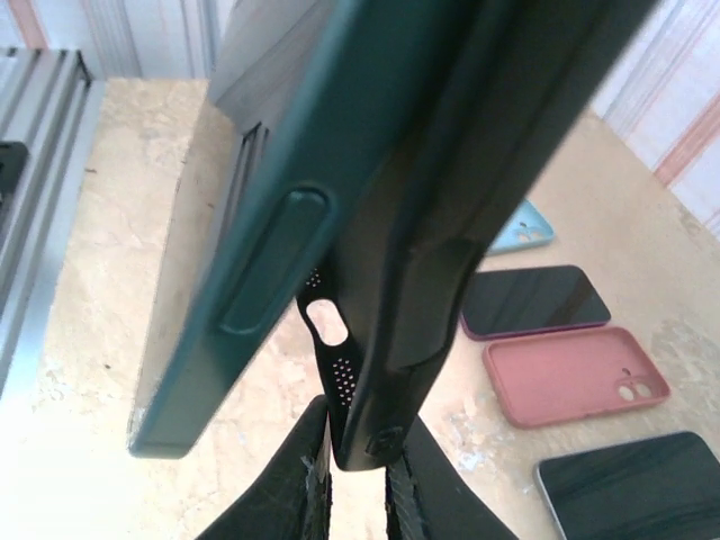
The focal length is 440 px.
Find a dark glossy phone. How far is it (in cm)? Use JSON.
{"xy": [523, 300], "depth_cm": 41.4}
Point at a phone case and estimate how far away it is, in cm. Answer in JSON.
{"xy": [591, 371], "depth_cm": 38.1}
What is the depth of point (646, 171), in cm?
60.0
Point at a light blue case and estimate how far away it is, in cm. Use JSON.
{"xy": [525, 231], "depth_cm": 47.9}
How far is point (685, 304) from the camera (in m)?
0.451
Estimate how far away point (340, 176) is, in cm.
4.6
